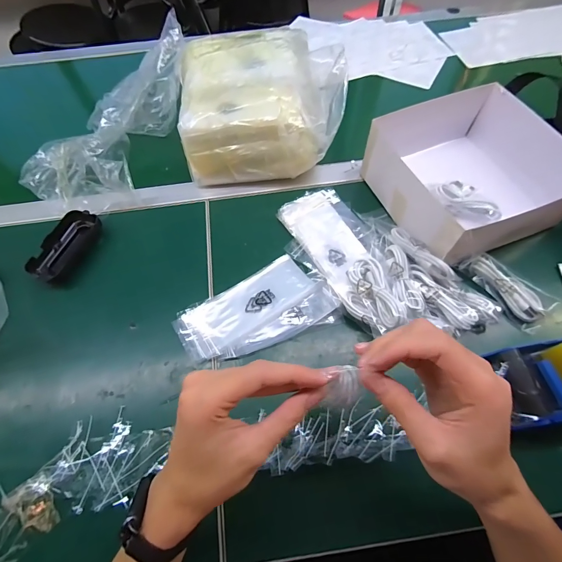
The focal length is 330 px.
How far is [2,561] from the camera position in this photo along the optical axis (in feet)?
1.017

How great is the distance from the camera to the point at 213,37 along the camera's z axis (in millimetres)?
514

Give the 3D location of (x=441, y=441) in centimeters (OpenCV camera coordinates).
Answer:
(9.8, 9.9, 20.0)

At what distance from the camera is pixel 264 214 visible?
0.478m

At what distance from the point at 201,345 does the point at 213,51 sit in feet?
1.404

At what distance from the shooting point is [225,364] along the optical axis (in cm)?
38.8

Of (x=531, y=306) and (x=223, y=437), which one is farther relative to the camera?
(x=531, y=306)

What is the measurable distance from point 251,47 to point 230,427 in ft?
1.647

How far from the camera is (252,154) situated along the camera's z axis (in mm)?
465

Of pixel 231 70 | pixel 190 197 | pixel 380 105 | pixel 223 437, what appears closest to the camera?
pixel 223 437

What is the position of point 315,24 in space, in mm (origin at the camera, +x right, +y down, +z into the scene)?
(81, -608, 770)

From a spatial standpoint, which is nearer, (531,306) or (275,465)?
(275,465)

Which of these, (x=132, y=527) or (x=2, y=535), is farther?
(x=2, y=535)

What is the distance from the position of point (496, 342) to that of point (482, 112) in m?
0.354

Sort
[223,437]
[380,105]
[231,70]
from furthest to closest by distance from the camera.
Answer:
[380,105], [231,70], [223,437]

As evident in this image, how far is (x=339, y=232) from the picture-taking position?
0.451m

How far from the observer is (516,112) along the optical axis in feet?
1.495

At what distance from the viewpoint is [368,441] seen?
33.5cm

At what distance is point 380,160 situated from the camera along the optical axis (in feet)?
1.466

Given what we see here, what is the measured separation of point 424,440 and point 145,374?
0.310 m

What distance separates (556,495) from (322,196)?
1.456ft

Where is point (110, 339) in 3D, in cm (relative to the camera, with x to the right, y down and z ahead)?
(-21.3, 7.3, 40.6)

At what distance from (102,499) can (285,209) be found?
39.5 cm
